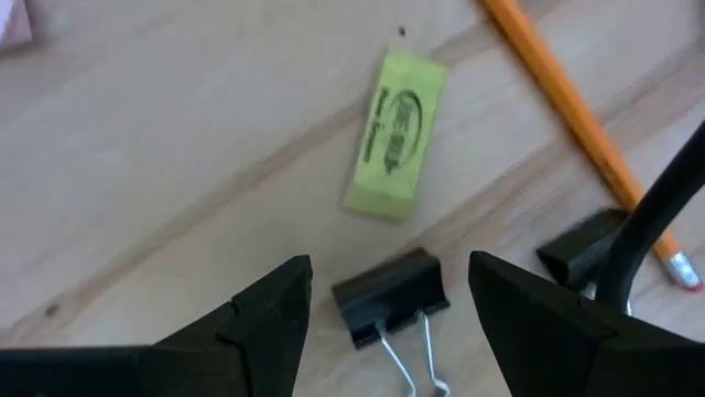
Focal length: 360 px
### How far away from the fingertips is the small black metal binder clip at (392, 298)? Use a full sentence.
The gap from the gripper tips to the small black metal binder clip at (392, 298) is around 1.0 cm.

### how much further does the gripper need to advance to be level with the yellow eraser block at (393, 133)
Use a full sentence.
Looking down the gripper's axis, the fingertips are behind the yellow eraser block at (393, 133) by 1.1 cm.

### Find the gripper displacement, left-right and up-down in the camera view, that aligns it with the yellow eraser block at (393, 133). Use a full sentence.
The in-plane displacement between the gripper axis and the yellow eraser block at (393, 133) amounts to 0.1 cm to the right and 3.8 cm up.

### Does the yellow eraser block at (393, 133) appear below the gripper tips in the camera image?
No.

